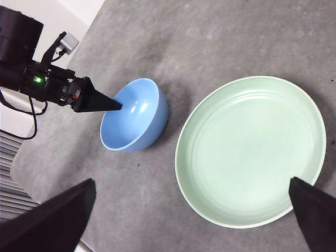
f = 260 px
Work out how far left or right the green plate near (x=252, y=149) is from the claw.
right 76 mm
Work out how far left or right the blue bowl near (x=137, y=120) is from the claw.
left 101 mm
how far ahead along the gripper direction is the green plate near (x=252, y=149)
approx. 201 mm
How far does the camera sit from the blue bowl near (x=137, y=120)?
approx. 489 mm
